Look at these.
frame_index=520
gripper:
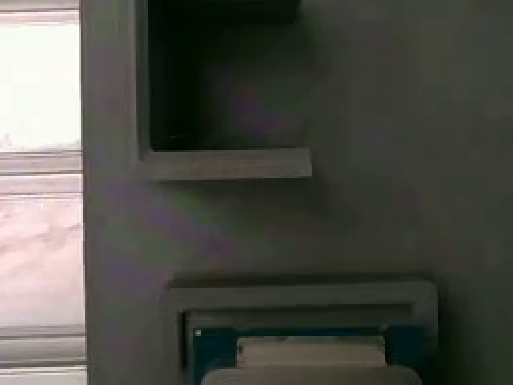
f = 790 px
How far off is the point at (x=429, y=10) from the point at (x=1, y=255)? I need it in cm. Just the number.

11.2

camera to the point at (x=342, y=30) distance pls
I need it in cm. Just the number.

17.3

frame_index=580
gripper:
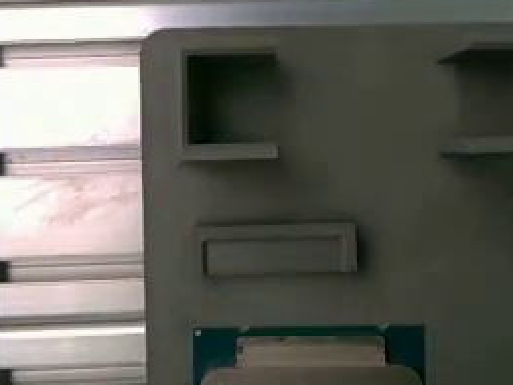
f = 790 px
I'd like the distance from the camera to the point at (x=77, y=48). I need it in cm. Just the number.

28.9

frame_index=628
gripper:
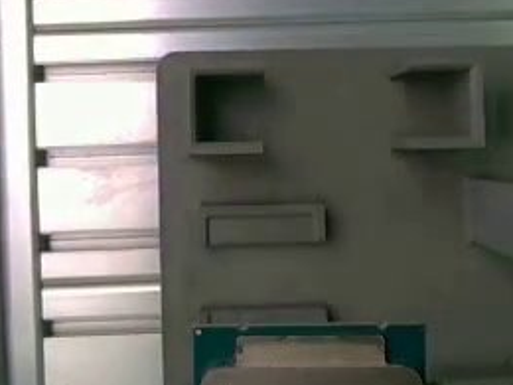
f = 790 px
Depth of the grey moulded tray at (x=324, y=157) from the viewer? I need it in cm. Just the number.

36.4

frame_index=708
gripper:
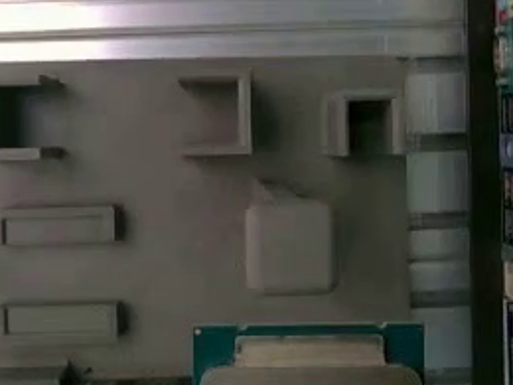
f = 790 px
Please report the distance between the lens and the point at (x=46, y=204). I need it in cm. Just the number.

38.5

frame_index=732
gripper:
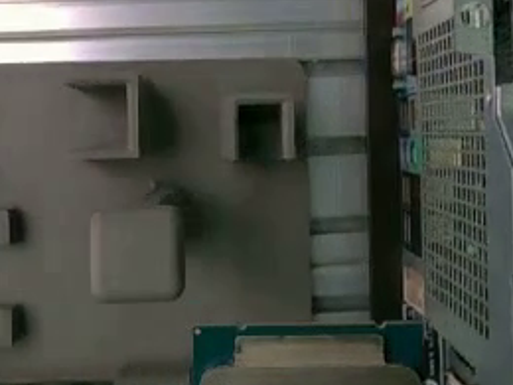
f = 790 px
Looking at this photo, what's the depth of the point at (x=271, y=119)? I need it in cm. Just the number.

37.1

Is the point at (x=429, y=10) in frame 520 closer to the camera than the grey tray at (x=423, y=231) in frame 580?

Yep.

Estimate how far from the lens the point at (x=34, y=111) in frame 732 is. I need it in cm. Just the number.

38.2

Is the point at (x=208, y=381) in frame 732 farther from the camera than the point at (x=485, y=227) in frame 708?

Nope.

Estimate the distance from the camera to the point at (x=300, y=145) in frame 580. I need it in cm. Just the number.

28.5

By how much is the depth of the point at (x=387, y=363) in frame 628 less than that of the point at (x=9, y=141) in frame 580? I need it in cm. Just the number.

13.2

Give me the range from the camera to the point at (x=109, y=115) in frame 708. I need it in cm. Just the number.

38.3

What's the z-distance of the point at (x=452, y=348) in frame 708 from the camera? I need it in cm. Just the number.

40.3

